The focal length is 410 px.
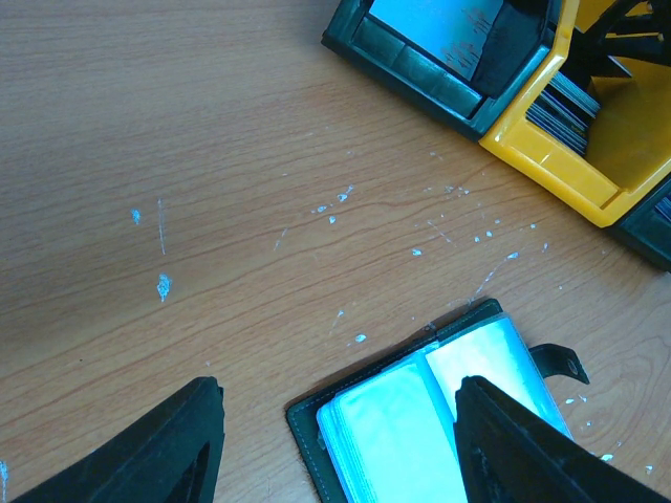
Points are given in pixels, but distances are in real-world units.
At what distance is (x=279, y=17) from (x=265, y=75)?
4.9 cm

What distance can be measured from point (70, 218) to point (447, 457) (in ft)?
0.745

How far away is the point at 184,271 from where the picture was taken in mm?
207

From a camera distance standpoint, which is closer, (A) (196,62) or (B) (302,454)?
(B) (302,454)

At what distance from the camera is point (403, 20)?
11.69 inches

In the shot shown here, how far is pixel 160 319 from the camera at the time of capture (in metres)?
0.198

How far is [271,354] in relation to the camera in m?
0.213

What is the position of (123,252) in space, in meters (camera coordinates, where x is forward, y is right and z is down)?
(0.199, -0.102, 0.000)

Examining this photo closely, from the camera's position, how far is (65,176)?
0.649 ft

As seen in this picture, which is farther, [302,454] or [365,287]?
[365,287]

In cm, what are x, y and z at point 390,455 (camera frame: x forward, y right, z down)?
(20.8, 3.0, 10.3)

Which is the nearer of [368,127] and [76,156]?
[76,156]

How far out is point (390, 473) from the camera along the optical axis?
20.6cm

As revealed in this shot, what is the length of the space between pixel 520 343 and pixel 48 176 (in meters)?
0.268

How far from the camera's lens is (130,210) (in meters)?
0.205

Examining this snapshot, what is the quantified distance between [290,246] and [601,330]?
0.248 metres

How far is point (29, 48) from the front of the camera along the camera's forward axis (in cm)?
20.7

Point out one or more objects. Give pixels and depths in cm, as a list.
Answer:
- tray [545,156]: 28.0 cm
- card holder [419,414]: 22.1 cm
